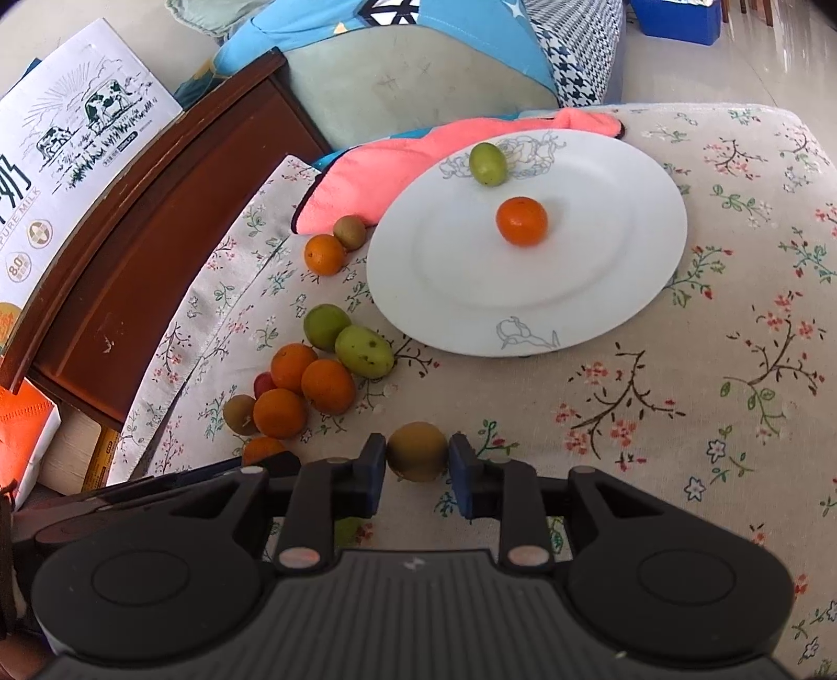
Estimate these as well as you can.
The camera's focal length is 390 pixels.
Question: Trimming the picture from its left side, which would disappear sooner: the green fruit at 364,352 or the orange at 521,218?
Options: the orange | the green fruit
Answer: the green fruit

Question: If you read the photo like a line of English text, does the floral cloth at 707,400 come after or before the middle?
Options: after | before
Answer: after

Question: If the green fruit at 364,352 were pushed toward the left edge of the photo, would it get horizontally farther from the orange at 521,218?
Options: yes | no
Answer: yes

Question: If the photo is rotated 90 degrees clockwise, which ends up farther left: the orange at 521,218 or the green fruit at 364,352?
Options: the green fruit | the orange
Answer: the green fruit

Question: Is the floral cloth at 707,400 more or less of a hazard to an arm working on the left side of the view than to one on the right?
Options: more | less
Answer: less

